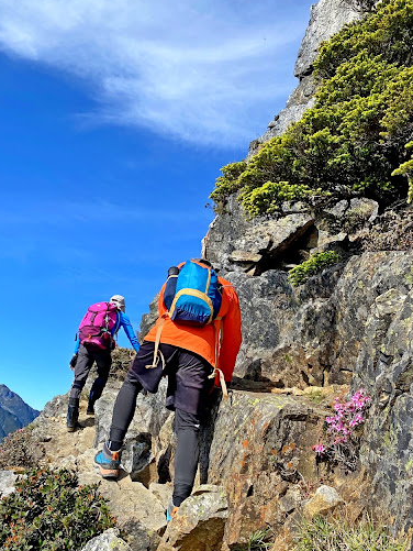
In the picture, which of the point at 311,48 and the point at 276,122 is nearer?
the point at 276,122

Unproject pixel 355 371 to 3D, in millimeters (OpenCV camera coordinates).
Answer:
(2298, 1477, 6591)

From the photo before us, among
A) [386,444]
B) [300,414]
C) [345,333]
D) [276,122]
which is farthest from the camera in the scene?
[276,122]

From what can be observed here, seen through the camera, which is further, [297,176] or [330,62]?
[330,62]

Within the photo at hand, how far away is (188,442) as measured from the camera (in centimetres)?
539

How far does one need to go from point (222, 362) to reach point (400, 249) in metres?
5.44

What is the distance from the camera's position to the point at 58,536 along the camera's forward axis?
4.94m

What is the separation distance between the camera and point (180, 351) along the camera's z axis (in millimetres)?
5949

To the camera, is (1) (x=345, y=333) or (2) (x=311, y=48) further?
(2) (x=311, y=48)

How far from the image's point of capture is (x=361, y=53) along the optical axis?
1462cm

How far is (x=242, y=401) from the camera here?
6.19m

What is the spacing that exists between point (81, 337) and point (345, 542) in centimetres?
748

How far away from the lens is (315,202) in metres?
14.2

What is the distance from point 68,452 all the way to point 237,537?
20.0 ft

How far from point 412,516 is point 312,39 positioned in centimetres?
4734

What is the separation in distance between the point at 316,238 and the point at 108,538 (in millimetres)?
17678

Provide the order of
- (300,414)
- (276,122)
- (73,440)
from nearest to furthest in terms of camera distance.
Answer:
1. (300,414)
2. (73,440)
3. (276,122)

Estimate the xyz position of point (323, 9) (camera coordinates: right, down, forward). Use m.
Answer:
(12.17, -27.69, 44.39)

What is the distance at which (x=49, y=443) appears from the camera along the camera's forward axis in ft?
33.4

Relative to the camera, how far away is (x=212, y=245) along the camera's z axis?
26.1 m

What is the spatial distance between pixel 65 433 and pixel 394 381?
8.61 meters

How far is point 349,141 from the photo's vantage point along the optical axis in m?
12.3

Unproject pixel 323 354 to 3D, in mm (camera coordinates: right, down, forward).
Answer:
(2452, 1659, 8934)
